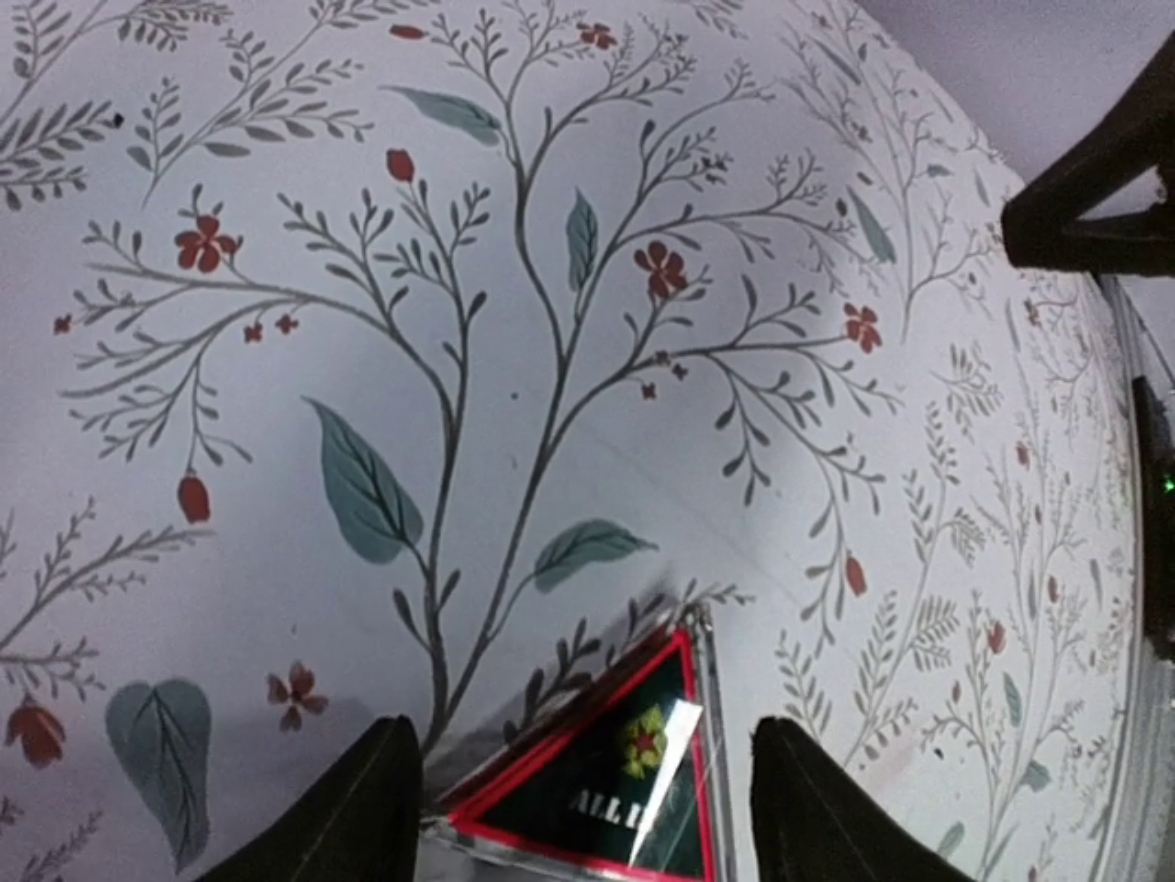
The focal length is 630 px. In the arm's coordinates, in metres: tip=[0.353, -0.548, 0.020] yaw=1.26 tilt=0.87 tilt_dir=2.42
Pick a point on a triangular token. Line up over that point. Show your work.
Triangular token: pixel (610, 794)
Going straight down, the gripper lands at: (563, 742)
Offset right in the image ~ 0.010 m
Offset up in the image ~ -0.011 m
Image right, in the arm's axes = (cos(yaw), sin(yaw)) = (cos(1.26), sin(1.26)) = (0.306, 0.952)
Image up, in the arm's axes = (-sin(yaw), cos(yaw)) = (-0.952, 0.306)
Move = offset right * image right + offset up * image up = 0.010 * (0.306, 0.952) + (-0.011) * (-0.952, 0.306) = (0.014, 0.006) m
New position = tip + move = (0.353, -0.548) + (0.014, 0.006) = (0.367, -0.542) m
Distance to move = sqrt(0.014**2 + 0.006**2) = 0.015 m
Lined up before moving (within 0.02 m)? 0.015 < 0.02, so yes
